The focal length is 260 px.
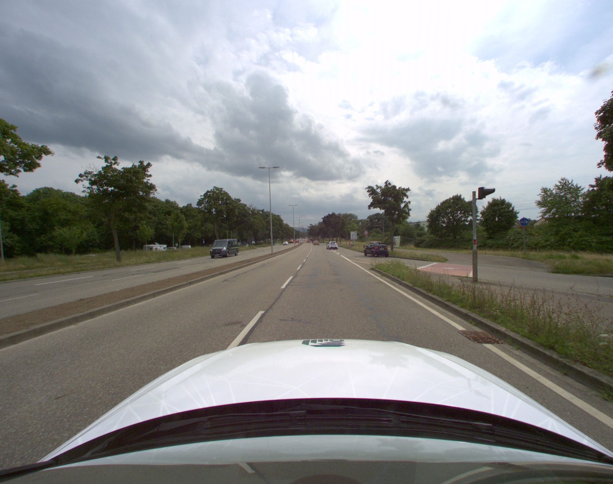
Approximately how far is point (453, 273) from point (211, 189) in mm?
46486

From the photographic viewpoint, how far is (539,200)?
145 feet

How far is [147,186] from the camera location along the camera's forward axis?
23808 millimetres

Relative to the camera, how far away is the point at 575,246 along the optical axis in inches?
1381

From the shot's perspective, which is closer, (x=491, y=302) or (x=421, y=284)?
(x=491, y=302)

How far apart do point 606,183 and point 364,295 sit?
51.3ft

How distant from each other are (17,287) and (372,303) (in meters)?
16.0

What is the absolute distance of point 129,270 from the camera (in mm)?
19583

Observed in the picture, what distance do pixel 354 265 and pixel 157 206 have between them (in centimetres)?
7609

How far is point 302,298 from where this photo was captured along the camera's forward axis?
6.99 meters

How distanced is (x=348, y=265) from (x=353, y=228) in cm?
3799

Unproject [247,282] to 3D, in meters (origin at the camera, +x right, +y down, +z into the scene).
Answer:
(-2.24, 1.54, 10.19)

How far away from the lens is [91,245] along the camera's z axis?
4999cm

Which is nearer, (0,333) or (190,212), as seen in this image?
(0,333)

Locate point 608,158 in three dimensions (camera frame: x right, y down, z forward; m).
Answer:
(14.42, -3.95, 11.53)

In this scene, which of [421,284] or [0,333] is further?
[421,284]

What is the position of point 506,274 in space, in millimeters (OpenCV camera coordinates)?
(9189, 1489, 11354)

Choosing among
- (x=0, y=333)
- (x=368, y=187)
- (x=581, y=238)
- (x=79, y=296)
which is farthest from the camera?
(x=581, y=238)

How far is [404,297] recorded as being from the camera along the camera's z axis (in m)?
6.88

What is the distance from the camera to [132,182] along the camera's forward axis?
22622mm

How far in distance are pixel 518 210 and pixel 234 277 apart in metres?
56.9

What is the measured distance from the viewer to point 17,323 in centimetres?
495

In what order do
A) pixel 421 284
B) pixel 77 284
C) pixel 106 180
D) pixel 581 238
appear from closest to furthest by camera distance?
pixel 421 284
pixel 77 284
pixel 106 180
pixel 581 238
